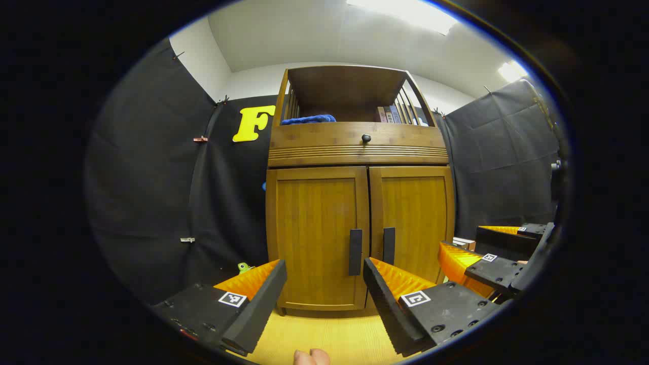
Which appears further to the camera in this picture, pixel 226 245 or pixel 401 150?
pixel 226 245

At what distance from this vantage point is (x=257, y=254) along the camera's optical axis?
2.810ft

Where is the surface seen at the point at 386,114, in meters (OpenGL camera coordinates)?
(0.322, 0.413, -0.717)

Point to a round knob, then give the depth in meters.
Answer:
[365,138], 0.431 meters

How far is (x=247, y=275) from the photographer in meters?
0.10

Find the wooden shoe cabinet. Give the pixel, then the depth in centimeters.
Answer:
(359, 203), 42.7 centimeters

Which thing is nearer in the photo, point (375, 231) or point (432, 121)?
point (375, 231)

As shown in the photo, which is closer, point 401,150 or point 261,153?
point 401,150

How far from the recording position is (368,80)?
2.125 feet

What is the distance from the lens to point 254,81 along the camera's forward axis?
4.933 feet

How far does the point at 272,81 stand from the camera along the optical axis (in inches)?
58.99

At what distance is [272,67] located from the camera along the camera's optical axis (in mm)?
1583

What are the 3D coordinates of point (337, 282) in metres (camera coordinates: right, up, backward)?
(0.041, -0.326, -0.397)

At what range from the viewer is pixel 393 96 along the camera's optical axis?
2.418ft

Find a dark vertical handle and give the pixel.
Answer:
(355,252)

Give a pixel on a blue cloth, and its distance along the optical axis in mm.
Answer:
[308, 119], 523 mm

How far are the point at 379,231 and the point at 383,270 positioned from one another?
318 mm

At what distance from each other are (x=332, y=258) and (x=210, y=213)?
2.815 feet

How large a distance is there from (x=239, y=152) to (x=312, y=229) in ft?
2.62

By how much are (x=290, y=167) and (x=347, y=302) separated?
0.52 metres

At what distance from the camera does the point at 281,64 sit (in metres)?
1.61
